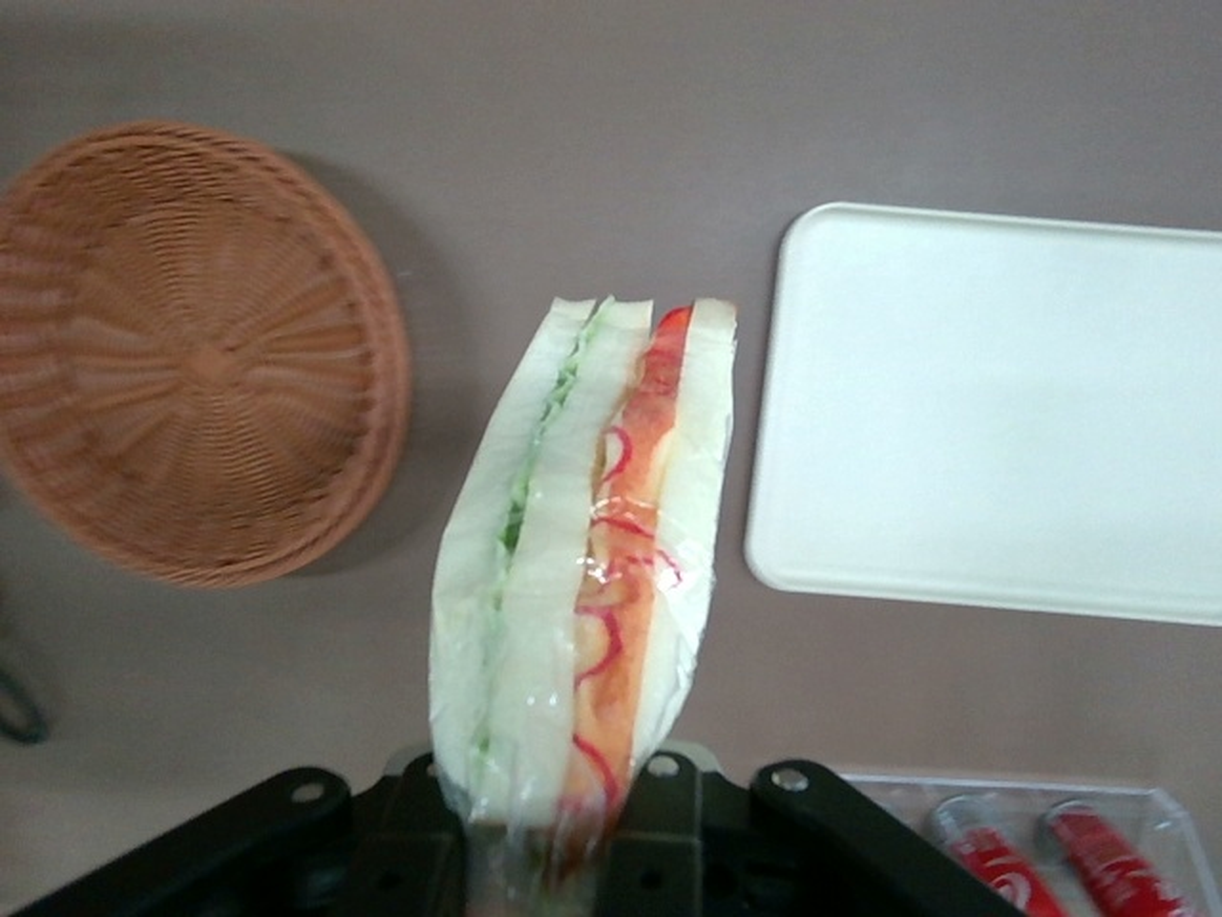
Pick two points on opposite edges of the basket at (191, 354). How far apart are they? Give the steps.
Physical size: about 28.6 cm
Edge pixels: (206, 130), (206, 585)
Size in pixels = 585 - 130 = 455 px
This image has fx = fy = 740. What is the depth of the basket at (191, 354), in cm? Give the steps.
Depth = focal length * physical size / size in pixels = 740 * 28.6 / 455 = 46.5 cm
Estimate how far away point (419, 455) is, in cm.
52.6
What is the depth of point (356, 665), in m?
0.565
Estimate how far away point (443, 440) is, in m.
0.523
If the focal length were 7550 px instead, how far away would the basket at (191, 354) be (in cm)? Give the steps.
Depth = focal length * physical size / size in pixels = 7550 * 28.6 / 455 = 474.6 cm
